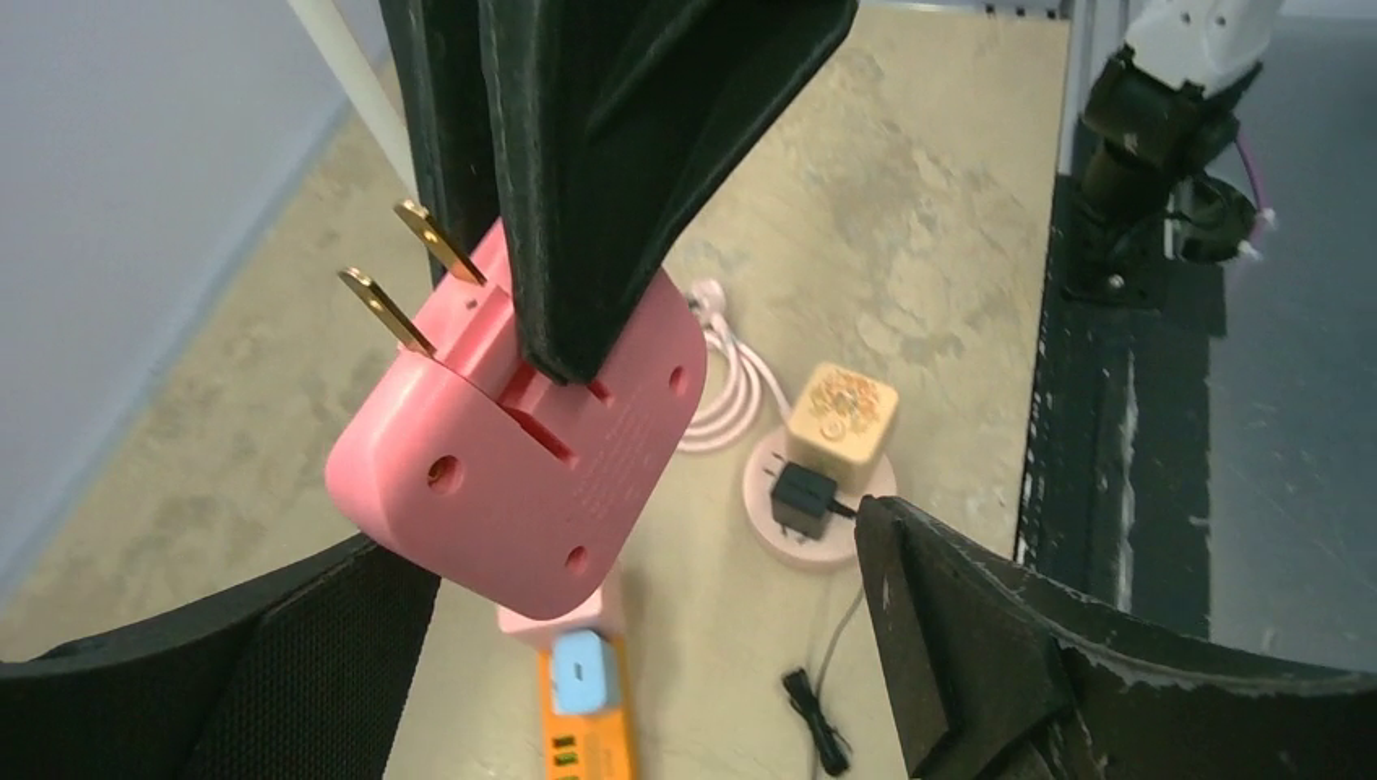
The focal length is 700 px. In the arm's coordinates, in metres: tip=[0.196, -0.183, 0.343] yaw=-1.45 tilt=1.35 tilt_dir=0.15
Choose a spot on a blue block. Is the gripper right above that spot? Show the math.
Blue block: at (585, 686)
Going straight down, the gripper lands at: (661, 510)
Offset right in the picture ≈ -0.093 m
Offset up in the picture ≈ -0.004 m
Picture right, in the arm's axes = (cos(yaw), sin(yaw)) = (cos(-1.45), sin(-1.45)) = (0.121, -0.993)
Picture up, in the arm's axes = (-sin(yaw), cos(yaw)) = (0.993, 0.121)
Move = offset right × picture right + offset up × picture up = -0.093 × (0.121, -0.993) + (-0.004) × (0.993, 0.121) = (-0.015, 0.092) m
Goal = tip + move = (0.196, -0.183) + (-0.015, 0.092) = (0.181, -0.091) m
Length of the move = √((-0.015)² + 0.092²) = 0.093 m
Lined up (within 0.02 m)? 0.093 ≥ 0.02, so no
